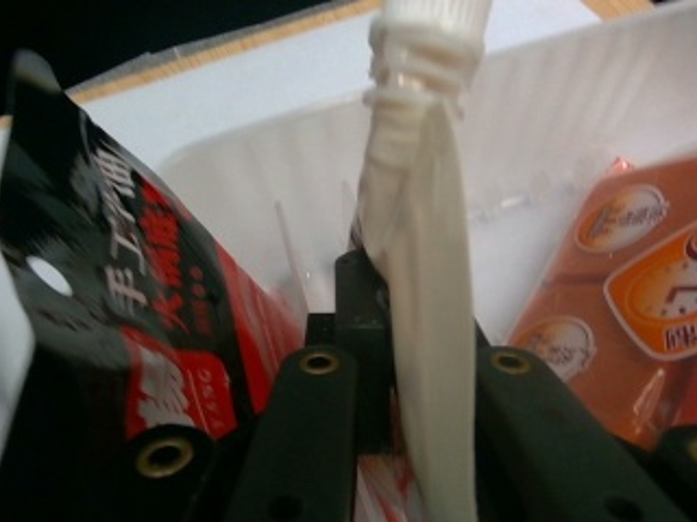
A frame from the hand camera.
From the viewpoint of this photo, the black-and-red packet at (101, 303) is 8.8 cm away.
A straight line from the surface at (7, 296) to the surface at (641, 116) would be 32.1 cm long.
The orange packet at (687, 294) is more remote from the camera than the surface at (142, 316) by 4.7 cm.
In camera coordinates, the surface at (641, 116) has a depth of 21.9 cm.
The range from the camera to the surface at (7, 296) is 23.6 cm.
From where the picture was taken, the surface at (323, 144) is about 17.1 cm away.
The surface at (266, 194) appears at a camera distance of 17.9 cm.
